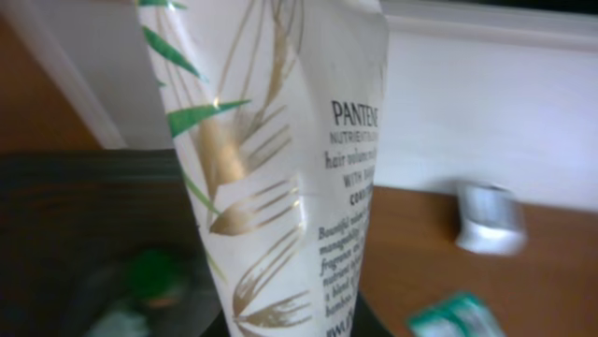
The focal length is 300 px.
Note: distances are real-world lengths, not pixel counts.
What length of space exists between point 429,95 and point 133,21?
500 millimetres

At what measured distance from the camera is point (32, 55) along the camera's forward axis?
50.0 cm

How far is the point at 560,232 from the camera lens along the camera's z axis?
2.190 feet

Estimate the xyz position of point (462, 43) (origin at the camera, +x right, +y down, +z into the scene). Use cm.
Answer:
(23.7, -18.3, 44.0)

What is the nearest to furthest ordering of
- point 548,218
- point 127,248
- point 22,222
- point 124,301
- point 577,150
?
point 22,222
point 124,301
point 127,248
point 577,150
point 548,218

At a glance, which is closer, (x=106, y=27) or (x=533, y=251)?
(x=106, y=27)

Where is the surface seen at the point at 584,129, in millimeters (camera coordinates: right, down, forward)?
(502, -69, 529)

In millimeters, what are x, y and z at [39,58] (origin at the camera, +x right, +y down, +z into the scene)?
(-442, -188, 510)

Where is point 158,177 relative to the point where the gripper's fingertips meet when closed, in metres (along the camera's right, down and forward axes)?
(-0.177, -0.023, 0.285)

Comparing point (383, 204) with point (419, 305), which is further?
point (383, 204)

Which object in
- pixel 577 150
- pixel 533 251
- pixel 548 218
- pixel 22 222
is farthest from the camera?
pixel 548 218

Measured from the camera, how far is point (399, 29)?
1.430ft

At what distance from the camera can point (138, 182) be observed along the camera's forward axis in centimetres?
38.9

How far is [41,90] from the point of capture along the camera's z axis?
0.525 meters

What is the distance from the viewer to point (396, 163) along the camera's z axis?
65.3 centimetres

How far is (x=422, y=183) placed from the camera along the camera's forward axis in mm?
694

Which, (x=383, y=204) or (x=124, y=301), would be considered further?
(x=383, y=204)

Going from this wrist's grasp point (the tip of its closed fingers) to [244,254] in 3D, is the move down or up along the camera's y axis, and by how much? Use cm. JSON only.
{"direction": "up", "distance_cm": 1.7}

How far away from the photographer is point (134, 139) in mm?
693

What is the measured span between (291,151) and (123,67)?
60.4 cm

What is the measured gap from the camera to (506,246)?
0.602 m

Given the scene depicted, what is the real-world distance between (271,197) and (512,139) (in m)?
0.648

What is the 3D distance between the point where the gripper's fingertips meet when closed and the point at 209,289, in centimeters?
47.3

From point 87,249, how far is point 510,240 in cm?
75.6

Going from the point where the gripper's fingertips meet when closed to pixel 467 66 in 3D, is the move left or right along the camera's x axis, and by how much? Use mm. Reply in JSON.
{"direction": "right", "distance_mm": 261}

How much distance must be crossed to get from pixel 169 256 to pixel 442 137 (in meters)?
0.528

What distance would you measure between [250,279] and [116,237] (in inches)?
20.61
